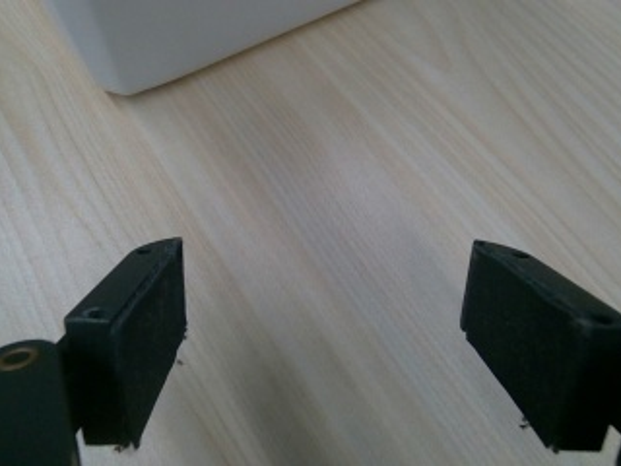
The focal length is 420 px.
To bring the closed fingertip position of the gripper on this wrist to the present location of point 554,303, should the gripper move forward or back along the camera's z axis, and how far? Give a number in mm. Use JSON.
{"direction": "back", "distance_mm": 37}

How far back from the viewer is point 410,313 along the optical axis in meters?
0.16

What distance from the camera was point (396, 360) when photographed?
0.488 ft

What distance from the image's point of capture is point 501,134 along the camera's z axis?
0.627 feet

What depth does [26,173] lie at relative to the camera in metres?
0.15

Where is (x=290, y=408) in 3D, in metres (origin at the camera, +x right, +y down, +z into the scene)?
(-0.007, 0.057, 0.137)

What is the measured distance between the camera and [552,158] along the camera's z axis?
19.2 cm

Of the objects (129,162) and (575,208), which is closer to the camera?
(129,162)

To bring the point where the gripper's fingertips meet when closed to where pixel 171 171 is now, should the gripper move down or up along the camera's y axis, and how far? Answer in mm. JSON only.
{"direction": "up", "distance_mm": 30}

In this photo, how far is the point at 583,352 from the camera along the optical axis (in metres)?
0.07

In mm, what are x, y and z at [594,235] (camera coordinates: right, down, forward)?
(117, 1, 182)

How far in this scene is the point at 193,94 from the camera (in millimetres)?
169

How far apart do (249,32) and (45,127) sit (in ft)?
0.29

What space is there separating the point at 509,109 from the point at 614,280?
0.08m

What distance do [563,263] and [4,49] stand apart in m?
0.24

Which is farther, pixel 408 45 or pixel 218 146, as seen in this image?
pixel 408 45

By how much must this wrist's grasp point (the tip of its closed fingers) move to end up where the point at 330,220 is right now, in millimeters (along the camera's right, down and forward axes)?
(6, -11, 49)

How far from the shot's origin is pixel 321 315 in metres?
0.15

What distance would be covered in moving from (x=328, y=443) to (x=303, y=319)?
0.04 m

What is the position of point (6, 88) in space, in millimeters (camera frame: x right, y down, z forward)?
(-118, -56, 156)

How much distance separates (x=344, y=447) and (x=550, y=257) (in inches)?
4.35

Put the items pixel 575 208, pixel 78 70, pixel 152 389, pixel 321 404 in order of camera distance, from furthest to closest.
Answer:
pixel 575 208, pixel 78 70, pixel 321 404, pixel 152 389

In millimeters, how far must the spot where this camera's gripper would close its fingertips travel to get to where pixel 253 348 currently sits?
48

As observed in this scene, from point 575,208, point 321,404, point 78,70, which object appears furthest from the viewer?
point 575,208

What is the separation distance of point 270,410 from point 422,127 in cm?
12.9

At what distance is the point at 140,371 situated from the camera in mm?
71

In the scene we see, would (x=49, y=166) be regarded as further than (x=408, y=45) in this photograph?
No
